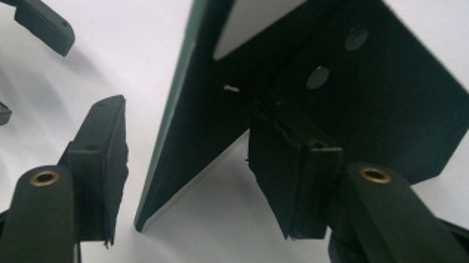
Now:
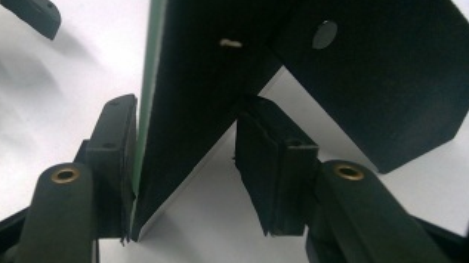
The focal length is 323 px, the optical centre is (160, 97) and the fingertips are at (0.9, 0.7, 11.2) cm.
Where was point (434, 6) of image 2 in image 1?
[419, 61]
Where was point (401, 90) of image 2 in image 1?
[388, 128]
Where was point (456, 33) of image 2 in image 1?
[441, 84]
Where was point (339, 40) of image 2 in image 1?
[331, 83]
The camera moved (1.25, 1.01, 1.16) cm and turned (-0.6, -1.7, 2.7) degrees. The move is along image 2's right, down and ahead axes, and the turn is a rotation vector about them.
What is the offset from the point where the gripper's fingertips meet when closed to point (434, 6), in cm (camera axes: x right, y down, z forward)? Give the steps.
Match in image 1: (419, 61)
Lens distortion: small
Without the rotation = (419, 61) rotated by (0.6, 1.7, -2.7) degrees = (433, 44)
Shift in y = 44 - 6 = 38 px
Pixels from centre = 44 - 97 = -53 px
Depth = (focal length * move down - pixels from centre * move ahead) / shift = (323 * 1.01 - (-53) * 1.16) / 38 = (326.23 - (-61.48)) / 38 = 387.71 / 38 = 10.2 cm
Right of the camera = (x - centre x) * depth / focal length = (434 - 160) * 10.2 / 323 = 8.7 cm
Down from the camera = (y - centre y) * depth / focal length = (6 - 97) * 10.2 / 323 = -2.9 cm
Offset = (right, down, depth) - fingertips = (8.7, -2.9, 10.2) - (0.9, 0.7, 11.2) = (7.8, -3.6, -1.0) cm
Would closing now pinch that exact spot? no
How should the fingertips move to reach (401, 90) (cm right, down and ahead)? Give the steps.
Match in image 1: (388, 128)
Lens distortion: small
Without the rotation = (388, 128) rotated by (0.6, 1.7, -2.7) degrees = (404, 114)
Shift in y = 114 - 90 = 24 px
Pixels from centre = 114 - 97 = 17 px
Depth = (focal length * move down - pixels from centre * move ahead) / shift = (323 * 1.01 - 17 * 1.16) / 24 = (326.23 - 19.72) / 24 = 306.51 / 24 = 12.8 cm
Right of the camera ≈ 9.7 cm
Down from the camera ≈ -0.3 cm
Offset = (right, down, depth) - fingertips = (9.7, -0.3, 12.8) - (0.9, 0.7, 11.2) = (8.8, -1.0, 1.6) cm
Would closing now pinch that exact spot? no
